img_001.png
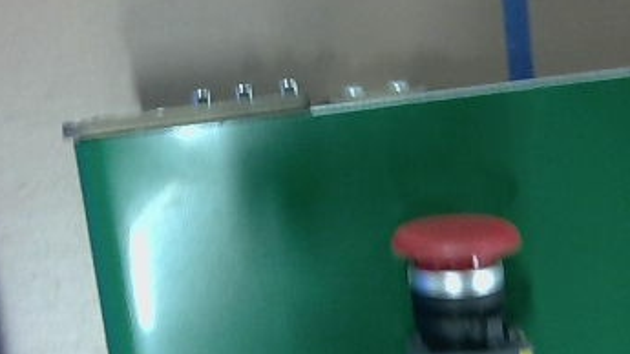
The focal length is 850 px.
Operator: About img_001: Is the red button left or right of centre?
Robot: right
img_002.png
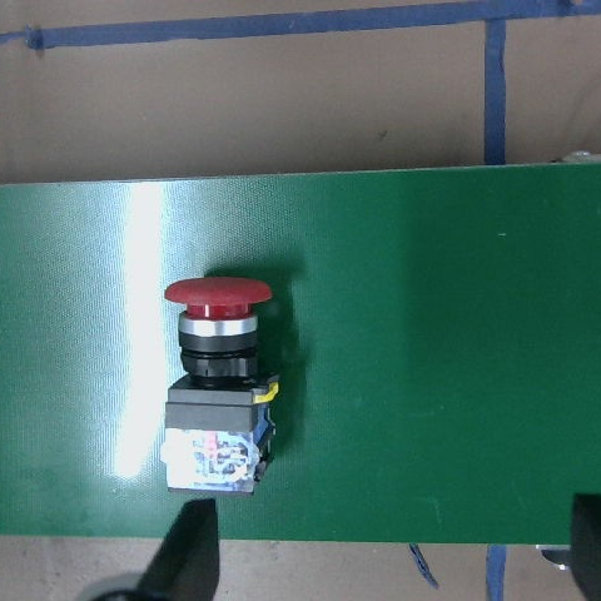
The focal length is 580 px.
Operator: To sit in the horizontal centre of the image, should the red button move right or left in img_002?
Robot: right
